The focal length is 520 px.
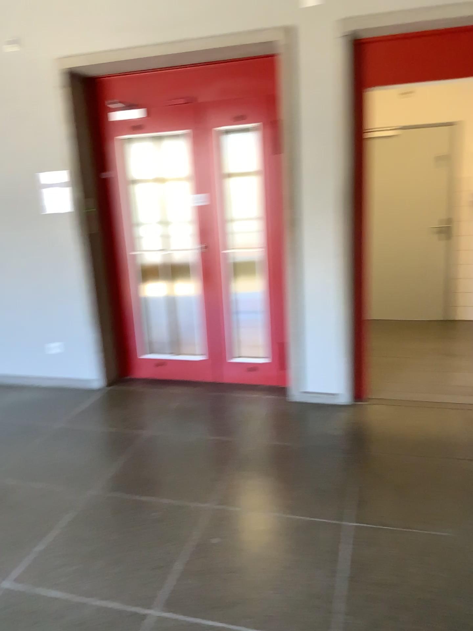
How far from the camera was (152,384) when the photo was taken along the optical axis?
171 inches

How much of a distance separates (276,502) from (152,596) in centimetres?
77

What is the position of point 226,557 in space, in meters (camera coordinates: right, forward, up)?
(-0.04, 2.22, -1.05)

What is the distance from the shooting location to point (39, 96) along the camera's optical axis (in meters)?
3.86

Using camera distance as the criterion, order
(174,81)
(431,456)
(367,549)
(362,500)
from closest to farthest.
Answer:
1. (367,549)
2. (362,500)
3. (431,456)
4. (174,81)

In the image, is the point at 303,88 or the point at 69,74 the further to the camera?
the point at 69,74

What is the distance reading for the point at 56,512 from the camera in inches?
103

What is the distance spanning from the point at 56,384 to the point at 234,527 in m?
2.53

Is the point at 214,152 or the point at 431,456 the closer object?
the point at 431,456

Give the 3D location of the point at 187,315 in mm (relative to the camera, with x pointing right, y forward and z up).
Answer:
(-386, 4199, -56)

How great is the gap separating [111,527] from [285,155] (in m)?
2.50

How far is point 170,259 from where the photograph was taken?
13.5 feet

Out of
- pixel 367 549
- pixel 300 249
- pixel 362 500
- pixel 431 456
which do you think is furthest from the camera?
pixel 300 249

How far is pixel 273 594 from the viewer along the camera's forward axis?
2.02 m

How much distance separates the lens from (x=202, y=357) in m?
4.26

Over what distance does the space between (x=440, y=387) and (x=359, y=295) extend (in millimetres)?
1025

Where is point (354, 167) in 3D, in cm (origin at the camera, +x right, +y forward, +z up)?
(76, 332, 89)

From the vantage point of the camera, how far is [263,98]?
11.9ft

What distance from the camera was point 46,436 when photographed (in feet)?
11.4

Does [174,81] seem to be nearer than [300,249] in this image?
No

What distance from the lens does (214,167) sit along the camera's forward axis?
12.6ft

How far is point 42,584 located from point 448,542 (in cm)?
170

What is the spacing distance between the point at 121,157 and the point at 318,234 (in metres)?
1.66
